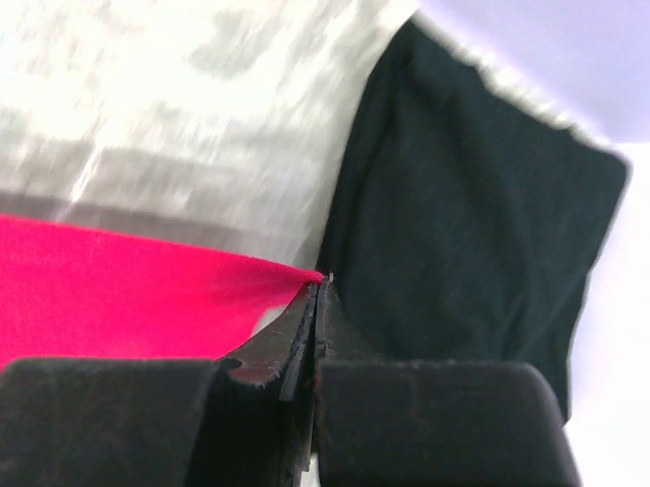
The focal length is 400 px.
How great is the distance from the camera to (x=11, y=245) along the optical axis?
135mm

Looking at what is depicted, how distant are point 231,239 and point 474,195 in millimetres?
140

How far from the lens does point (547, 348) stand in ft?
1.057

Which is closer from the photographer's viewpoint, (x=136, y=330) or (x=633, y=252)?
(x=136, y=330)

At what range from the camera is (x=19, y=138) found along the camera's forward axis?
13.9 centimetres

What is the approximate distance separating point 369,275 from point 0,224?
0.154 m

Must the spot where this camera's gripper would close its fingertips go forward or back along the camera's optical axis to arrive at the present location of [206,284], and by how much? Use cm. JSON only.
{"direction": "forward", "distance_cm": 1.9}

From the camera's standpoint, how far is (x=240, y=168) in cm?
18.3

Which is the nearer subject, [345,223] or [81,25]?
[81,25]

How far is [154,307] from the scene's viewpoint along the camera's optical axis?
0.539 ft

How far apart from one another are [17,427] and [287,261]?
0.575 feet

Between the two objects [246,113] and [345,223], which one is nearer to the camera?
[246,113]

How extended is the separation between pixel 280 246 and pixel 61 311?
9.5 cm

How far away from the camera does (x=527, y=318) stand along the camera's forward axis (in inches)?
11.11

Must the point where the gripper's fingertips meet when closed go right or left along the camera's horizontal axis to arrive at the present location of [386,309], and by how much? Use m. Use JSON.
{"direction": "right", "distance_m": 0.035}

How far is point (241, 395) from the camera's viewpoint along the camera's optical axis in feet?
0.141

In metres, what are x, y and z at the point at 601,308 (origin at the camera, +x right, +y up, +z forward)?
(0.235, -0.059, 0.346)

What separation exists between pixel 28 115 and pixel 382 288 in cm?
17.0

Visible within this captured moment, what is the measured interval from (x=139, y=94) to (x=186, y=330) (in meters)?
0.099

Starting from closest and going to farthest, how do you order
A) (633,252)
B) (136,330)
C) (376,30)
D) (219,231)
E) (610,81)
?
(136,330) → (219,231) → (376,30) → (610,81) → (633,252)

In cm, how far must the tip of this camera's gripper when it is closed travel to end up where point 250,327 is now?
5.2

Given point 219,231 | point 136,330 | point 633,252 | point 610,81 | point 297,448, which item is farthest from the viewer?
point 633,252

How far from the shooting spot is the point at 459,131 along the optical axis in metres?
0.215

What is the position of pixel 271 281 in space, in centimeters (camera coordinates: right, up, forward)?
(-2.6, -1.7, 17.1)

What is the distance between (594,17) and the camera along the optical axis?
203 mm

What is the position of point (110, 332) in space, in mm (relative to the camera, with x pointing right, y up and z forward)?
(-89, -36, 158)

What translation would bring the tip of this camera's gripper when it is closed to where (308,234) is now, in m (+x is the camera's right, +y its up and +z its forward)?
(-0.008, 0.022, 0.059)
